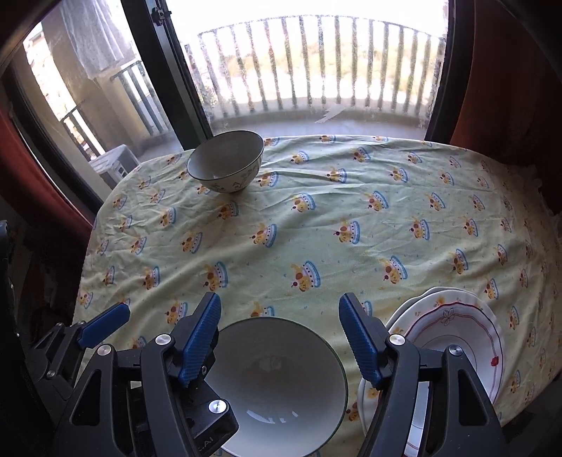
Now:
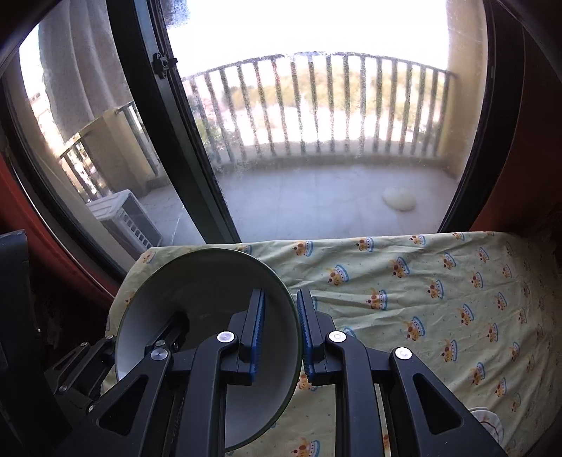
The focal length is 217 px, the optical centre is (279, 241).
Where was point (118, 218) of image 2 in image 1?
[114, 170]
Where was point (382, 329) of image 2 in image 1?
[341, 197]
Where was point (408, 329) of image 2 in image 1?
[369, 200]
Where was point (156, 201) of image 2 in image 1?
[151, 158]
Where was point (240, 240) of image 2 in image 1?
hidden
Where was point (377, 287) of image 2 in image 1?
[337, 166]
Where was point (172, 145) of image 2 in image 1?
[165, 74]
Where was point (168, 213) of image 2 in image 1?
hidden
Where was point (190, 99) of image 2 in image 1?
[181, 41]
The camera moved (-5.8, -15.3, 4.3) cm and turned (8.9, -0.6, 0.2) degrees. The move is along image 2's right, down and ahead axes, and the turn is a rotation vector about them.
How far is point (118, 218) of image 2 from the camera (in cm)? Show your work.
Same point in image 1: (114, 170)
Lens distortion: too large to triangulate
Depth ~ 113.7 cm
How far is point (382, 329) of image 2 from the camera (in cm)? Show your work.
Same point in image 1: (341, 197)
Lens distortion: too large to triangulate
Depth ~ 28.5 cm
